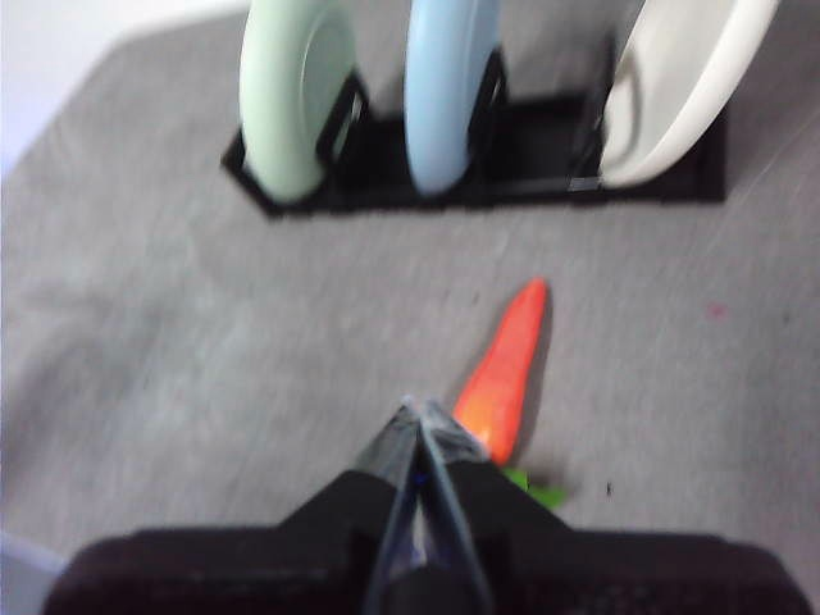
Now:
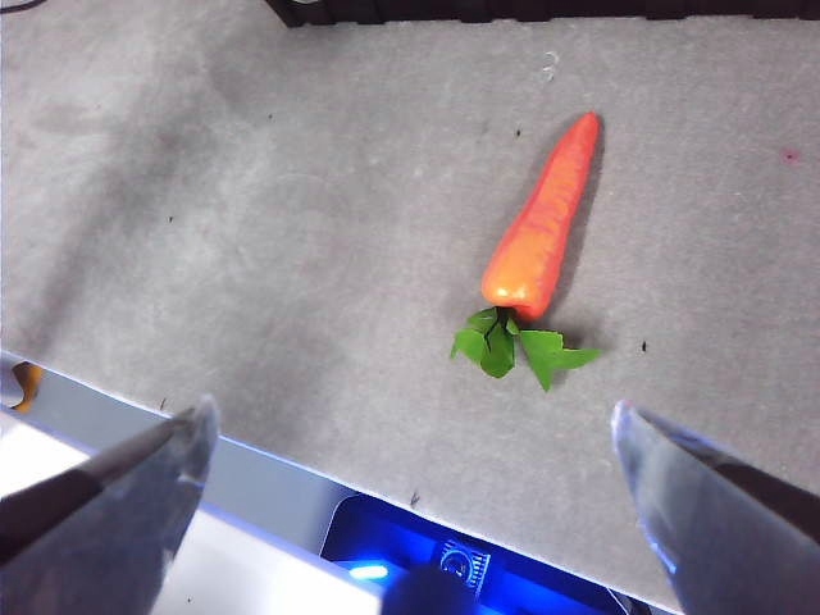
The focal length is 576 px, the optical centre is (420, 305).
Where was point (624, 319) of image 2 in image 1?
[588, 462]
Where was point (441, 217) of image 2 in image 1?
[408, 372]
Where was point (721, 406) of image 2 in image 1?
hidden
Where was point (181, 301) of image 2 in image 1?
[144, 466]
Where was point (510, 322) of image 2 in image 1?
hidden
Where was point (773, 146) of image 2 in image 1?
[699, 303]
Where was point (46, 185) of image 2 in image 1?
[24, 356]
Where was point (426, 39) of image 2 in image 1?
[394, 224]
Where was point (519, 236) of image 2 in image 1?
[481, 383]
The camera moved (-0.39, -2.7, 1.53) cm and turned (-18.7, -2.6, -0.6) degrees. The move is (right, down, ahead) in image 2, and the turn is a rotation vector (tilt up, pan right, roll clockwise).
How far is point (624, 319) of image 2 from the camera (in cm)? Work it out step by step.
Same point in image 1: (588, 462)
Lens distortion: small
Corrected for the turn = (588, 462) rotated by (18.7, 2.6, 0.6) degrees = (610, 273)
Shift in y = 273 - 319 = -46 px
Pixels from centre = 273 - 305 = -32 px
Depth = (focal length · move down - pixels from centre · move ahead) / shift = (576 · (-2.7) - (-32) · 1.53) / (-46) = (-1555.2 - (-48.96)) / (-46) = -1506.24 / (-46) = 32.7 cm
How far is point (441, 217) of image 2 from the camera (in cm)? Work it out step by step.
Same point in image 1: (408, 372)
Lens distortion: small
Corrected for the turn = (408, 372) rotated by (18.7, 2.6, 0.6) degrees = (435, 182)
Shift in y = 182 - 217 = -35 px
Pixels from centre = 182 - 305 = -123 px
Depth = (focal length · move down - pixels from centre · move ahead) / shift = (576 · (-2.7) - (-123) · 1.53) / (-35) = (-1555.2 - (-188.19)) / (-35) = -1367.01 / (-35) = 39.1 cm
